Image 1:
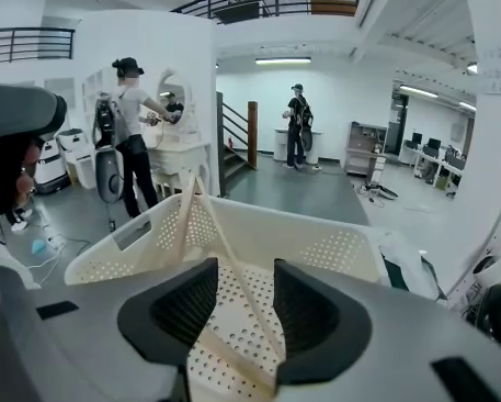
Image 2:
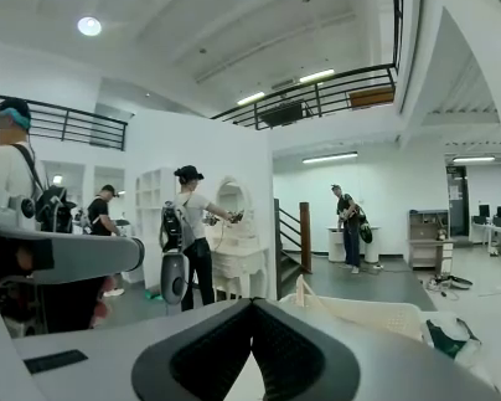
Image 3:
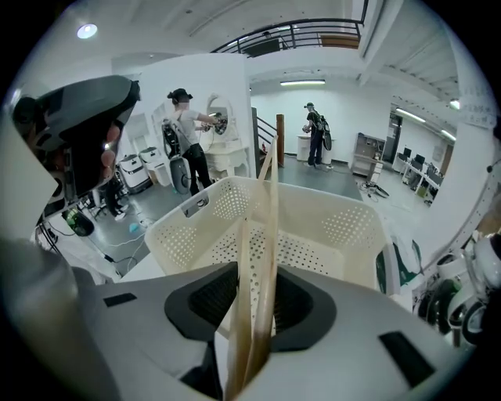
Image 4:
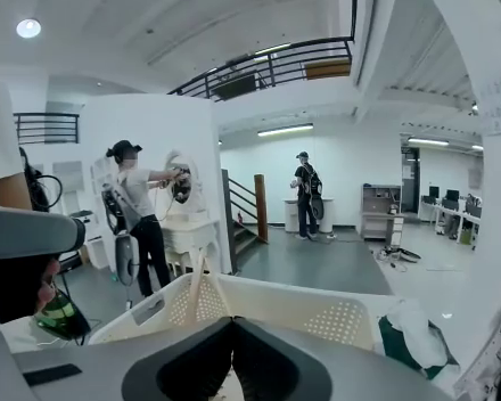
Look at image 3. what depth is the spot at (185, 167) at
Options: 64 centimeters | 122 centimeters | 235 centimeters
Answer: 122 centimeters
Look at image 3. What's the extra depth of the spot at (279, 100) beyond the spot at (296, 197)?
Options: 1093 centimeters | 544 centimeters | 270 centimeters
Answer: 270 centimeters
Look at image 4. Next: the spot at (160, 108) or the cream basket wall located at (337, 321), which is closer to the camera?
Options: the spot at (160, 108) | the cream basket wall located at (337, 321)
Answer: the cream basket wall located at (337, 321)
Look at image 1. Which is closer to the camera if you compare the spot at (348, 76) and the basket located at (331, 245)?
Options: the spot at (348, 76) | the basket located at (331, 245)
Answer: the basket located at (331, 245)
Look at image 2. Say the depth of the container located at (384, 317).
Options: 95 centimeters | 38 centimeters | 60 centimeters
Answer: 38 centimeters
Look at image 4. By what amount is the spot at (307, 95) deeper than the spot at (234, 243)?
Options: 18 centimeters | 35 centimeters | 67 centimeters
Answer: 67 centimeters
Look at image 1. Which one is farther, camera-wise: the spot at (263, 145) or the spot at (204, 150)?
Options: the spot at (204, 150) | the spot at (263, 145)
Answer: the spot at (263, 145)
